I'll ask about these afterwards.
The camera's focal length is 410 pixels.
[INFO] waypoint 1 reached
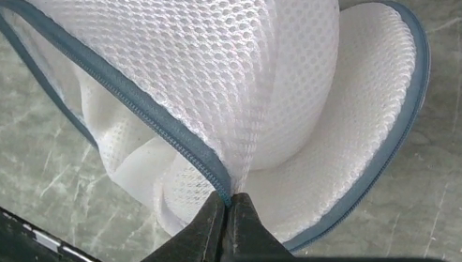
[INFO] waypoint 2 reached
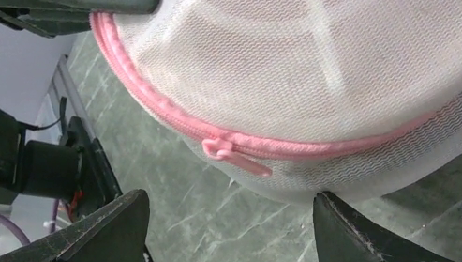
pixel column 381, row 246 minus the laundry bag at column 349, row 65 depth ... -1.1 inches
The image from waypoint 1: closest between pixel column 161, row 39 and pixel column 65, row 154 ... Pixel column 161, row 39
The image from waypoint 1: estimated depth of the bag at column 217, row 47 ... 5.3 inches
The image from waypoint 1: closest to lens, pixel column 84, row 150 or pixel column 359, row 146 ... Pixel column 359, row 146
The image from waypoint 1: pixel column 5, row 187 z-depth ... 16.1 inches
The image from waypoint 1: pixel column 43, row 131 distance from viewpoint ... 15.0 inches
